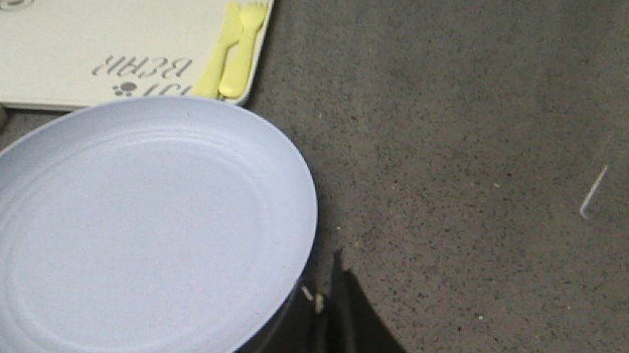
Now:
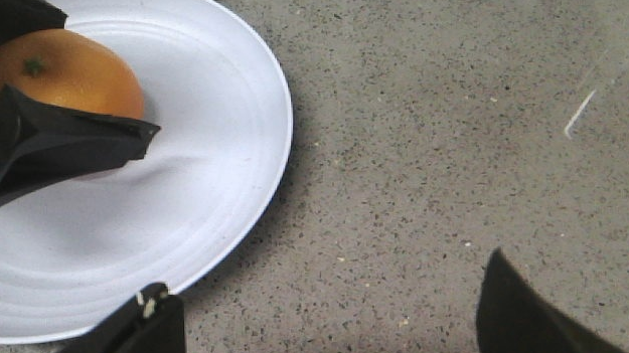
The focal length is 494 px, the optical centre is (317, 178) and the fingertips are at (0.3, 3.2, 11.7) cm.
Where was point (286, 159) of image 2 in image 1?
[312, 243]
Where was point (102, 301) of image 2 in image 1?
out of view
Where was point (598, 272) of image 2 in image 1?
[605, 341]
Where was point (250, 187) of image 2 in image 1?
[280, 267]
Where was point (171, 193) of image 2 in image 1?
[211, 275]
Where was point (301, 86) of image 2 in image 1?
[324, 178]
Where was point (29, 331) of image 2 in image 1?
out of view
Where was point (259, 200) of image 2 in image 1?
[288, 279]
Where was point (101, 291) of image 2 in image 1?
out of view
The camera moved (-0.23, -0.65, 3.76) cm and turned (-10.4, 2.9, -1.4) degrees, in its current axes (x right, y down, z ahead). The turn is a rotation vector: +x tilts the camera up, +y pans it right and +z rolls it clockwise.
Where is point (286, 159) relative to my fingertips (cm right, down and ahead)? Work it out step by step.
Same point in image 1: (312, 243)
Lens distortion: small
Without the rotation = (312, 243) rotated by (10.4, -2.9, 1.4) degrees = (287, 153)
Disparity in y = 153 - 159 = -6 px, too small to triangulate
Depth by eye ~ 25.0 cm
Right of the camera = (x - centre x) * depth / focal length = (286 - 317) * 25.0 / 494 = -1.6 cm
Down from the camera = (y - centre y) * depth / focal length = (159 - 178) * 25.0 / 494 = -1.0 cm
From the fingertips = (right, down, depth) - fingertips = (-1.6, -1.0, 25.0) - (0.3, 3.2, 11.7) = (-1.9, -4.2, 13.3) cm
Would closing now pinch that exact spot? no
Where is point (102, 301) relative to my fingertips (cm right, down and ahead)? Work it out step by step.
Same point in image 1: out of view, so can't triangulate
Depth by eye ~ 22.8 cm
Right of the camera = (x - centre x) * depth / focal length = (102 - 317) * 22.8 / 494 = -9.9 cm
Down from the camera = (y - centre y) * depth / focal length = (301 - 178) * 22.8 / 494 = 5.7 cm
From the fingertips = (right, down, depth) - fingertips = (-9.9, 5.7, 22.8) - (0.3, 3.2, 11.7) = (-10.2, 2.5, 11.1) cm
Would closing now pinch that exact spot? no
